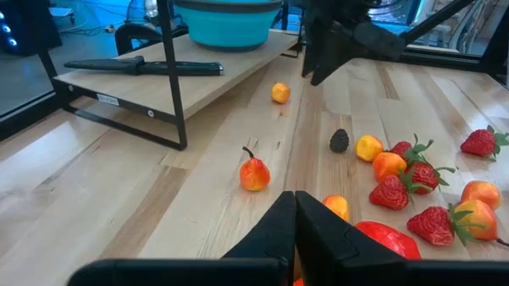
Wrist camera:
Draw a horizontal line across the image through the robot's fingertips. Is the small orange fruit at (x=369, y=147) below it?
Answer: no
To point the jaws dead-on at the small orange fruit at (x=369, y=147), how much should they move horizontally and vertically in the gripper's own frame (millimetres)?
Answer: 100 millimeters to the right, 43 millimeters down
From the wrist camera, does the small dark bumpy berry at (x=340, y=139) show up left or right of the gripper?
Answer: right
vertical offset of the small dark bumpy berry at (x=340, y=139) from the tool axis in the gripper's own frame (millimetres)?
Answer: 39 millimeters down
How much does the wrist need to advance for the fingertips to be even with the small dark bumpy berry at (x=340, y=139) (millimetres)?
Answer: 220 millimeters
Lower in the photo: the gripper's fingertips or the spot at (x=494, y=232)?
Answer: the spot at (x=494, y=232)
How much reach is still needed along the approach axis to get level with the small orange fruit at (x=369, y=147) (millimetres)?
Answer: 201 millimeters
